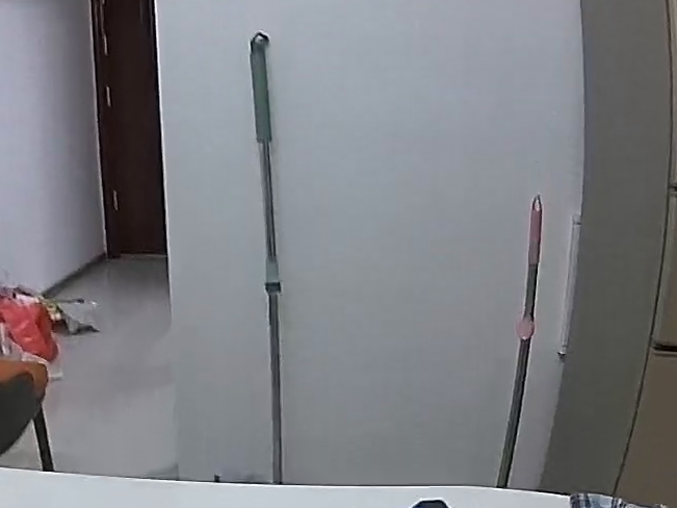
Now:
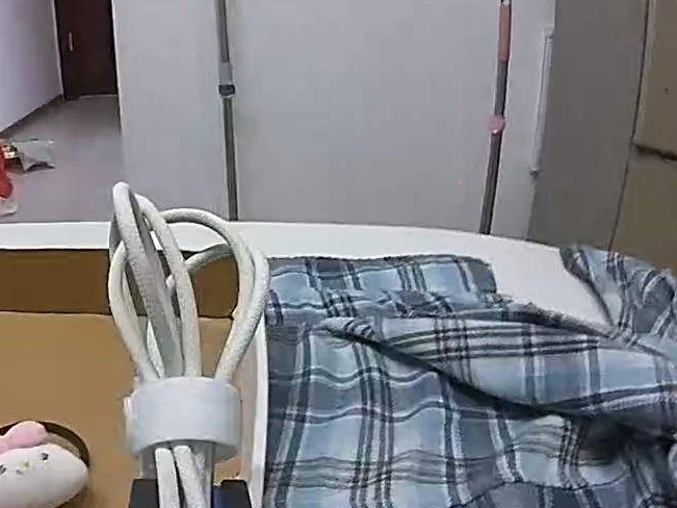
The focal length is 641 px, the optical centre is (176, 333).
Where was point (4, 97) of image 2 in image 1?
[51, 255]
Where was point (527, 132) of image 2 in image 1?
[555, 318]
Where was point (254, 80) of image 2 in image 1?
[299, 278]
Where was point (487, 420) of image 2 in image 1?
out of view
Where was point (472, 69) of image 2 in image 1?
[504, 260]
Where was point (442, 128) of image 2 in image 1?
[475, 318]
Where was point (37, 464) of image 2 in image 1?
out of view
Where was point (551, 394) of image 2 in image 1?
out of view
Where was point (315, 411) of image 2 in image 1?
out of view
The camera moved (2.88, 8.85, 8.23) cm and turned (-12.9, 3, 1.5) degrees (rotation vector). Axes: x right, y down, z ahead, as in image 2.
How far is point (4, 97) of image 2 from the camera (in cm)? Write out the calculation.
Match in image 1: (51, 255)
Lens distortion: too large to triangulate
Depth ≈ 331.3 cm
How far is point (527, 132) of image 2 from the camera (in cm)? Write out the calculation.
Match in image 1: (555, 318)
Lens distortion: too large to triangulate
Depth ≈ 118.9 cm
